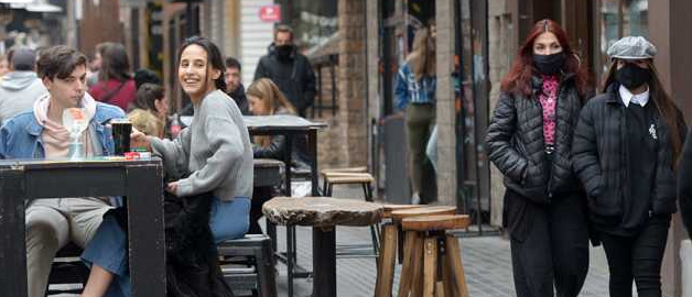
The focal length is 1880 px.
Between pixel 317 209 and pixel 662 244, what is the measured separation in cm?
226

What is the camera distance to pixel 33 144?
8855 millimetres

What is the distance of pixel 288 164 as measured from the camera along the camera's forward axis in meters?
11.6

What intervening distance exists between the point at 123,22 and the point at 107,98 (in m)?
48.4

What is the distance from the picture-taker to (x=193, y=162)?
8329mm

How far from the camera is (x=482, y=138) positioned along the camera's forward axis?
18.0 metres

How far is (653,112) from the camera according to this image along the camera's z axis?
9.74m

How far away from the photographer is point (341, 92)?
26535 millimetres

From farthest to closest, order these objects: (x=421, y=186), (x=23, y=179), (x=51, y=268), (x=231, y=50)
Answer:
(x=231, y=50)
(x=421, y=186)
(x=51, y=268)
(x=23, y=179)

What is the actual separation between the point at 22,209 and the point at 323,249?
6.68 feet

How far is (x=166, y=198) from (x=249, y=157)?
0.55 m

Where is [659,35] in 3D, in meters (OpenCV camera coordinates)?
(2.14, -0.77, 12.85)

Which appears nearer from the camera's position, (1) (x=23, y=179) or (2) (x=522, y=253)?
(1) (x=23, y=179)

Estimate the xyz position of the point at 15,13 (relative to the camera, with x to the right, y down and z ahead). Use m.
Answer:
(-5.08, -2.08, 28.76)

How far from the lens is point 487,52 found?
57.9ft

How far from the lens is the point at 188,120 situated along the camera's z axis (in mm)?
11127

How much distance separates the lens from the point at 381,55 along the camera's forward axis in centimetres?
2372

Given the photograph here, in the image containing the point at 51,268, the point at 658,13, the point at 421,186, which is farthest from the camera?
the point at 421,186

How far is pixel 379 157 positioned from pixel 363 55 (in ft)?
8.33

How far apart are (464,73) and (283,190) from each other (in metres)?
6.29

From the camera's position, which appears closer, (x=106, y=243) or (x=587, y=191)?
(x=106, y=243)

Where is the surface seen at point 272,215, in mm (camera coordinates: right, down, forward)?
(-326, 297, 8348)

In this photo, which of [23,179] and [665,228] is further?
[665,228]
